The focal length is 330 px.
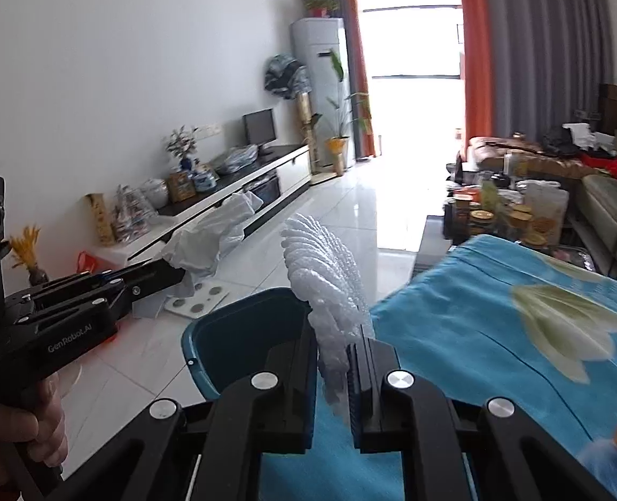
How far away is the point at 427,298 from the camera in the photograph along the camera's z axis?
1.190 ft

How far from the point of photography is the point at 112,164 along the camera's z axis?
168.4 cm

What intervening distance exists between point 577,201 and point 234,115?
2.864 meters

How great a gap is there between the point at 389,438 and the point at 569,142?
309.3 cm

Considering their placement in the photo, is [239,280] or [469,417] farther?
[239,280]

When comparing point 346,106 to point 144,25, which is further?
point 346,106

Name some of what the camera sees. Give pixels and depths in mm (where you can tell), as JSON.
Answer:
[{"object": "teal bin", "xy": [240, 338], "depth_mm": 502}, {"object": "white foam fruit net", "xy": [326, 279]}, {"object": "blue tablecloth", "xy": [513, 348], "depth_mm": 273}]

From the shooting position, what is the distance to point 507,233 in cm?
96.1

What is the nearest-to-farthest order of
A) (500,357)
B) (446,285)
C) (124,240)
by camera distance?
(500,357) < (446,285) < (124,240)

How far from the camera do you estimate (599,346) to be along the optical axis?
0.235 metres

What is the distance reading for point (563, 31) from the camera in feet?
7.107

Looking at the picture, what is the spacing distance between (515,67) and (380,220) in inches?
99.27

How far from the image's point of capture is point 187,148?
212.9 cm

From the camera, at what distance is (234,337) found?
49.6 cm

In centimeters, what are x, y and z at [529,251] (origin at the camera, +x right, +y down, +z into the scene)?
(33.2, 0.5, 41.3)

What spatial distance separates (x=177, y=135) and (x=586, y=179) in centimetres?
288.1

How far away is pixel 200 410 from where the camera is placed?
0.072m

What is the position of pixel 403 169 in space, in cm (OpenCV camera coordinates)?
(106.8, -91.7, 353.9)
